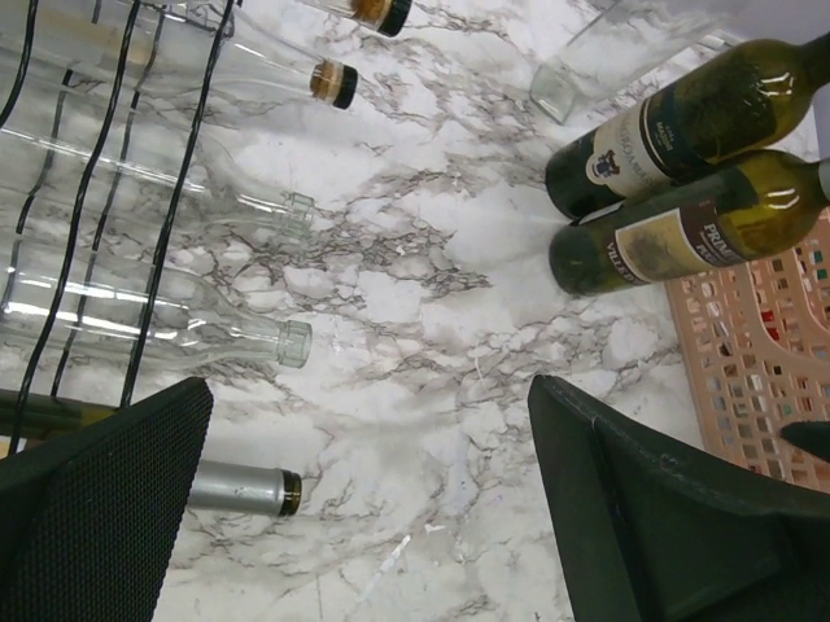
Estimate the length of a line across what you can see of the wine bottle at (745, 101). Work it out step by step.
Actual size ~ 6.9 cm
Edges: (721, 56), (769, 144)
Size in pixels = sqrt((769 - 721)**2 + (144 - 56)**2) = 100 px
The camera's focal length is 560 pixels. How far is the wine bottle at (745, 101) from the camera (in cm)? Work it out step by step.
Depth = focal length * actual size / size in pixels = 560 * 6.9 / 100 = 38.6 cm
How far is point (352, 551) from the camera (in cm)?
41.2
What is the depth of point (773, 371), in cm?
51.2
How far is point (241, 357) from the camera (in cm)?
39.6
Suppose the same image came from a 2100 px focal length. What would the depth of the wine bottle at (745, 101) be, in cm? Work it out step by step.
Depth = focal length * actual size / size in pixels = 2100 * 6.9 / 100 = 144.9 cm
